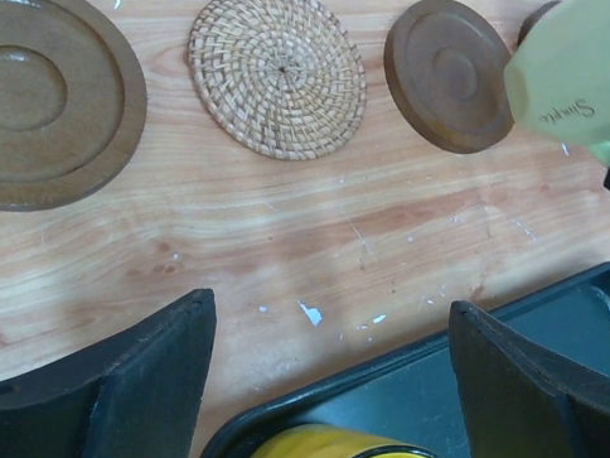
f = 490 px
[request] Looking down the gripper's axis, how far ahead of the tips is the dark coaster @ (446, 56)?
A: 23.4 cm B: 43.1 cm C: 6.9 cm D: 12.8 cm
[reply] A: 23.4 cm
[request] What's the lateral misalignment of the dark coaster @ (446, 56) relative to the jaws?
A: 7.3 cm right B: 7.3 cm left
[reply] A: 7.3 cm right
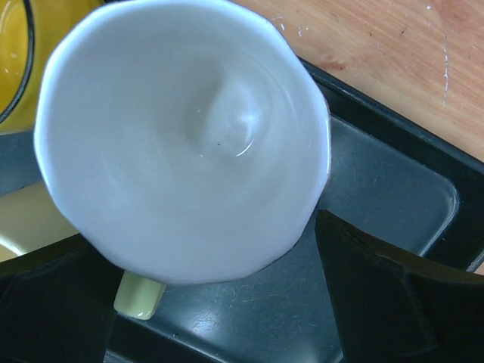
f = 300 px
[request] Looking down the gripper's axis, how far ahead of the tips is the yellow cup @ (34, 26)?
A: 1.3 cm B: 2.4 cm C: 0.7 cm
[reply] B: 2.4 cm
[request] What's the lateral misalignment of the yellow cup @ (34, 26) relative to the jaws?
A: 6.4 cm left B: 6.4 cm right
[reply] A: 6.4 cm left
